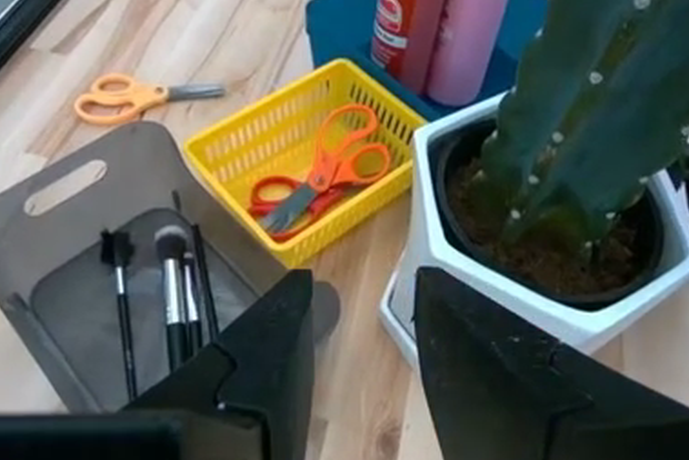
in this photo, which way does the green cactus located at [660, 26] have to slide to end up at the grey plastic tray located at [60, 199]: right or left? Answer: left
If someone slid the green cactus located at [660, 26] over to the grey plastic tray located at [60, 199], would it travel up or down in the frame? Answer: down
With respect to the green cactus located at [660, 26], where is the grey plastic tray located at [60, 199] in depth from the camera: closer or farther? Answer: farther
